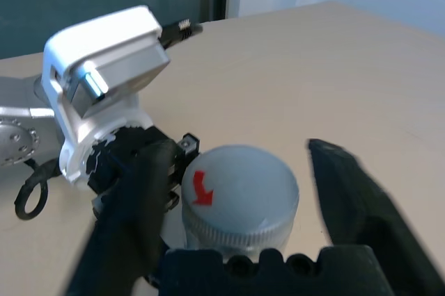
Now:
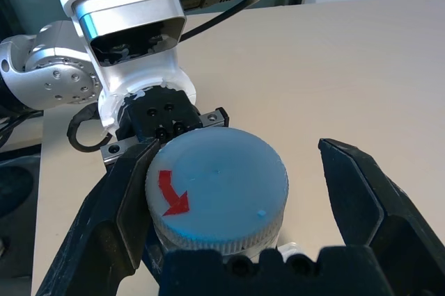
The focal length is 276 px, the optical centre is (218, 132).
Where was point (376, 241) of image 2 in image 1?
on the gripper
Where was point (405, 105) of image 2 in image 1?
[338, 101]
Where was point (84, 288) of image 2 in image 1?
on the gripper
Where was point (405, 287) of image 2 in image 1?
on the gripper
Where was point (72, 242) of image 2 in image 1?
on the gripper
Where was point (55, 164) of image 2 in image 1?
out of view
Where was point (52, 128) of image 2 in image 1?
out of view
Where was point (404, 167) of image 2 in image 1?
hidden
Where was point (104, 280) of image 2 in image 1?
on the gripper
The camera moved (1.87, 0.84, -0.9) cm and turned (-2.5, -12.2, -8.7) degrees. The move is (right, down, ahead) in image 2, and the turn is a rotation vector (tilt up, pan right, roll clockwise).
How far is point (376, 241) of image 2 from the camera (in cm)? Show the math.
Match in image 1: it moves with the camera, so can't triangulate
Estimated depth ≈ 8.2 cm
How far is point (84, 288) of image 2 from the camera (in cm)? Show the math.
Match in image 1: it moves with the camera, so can't triangulate
Estimated depth ≈ 6.6 cm
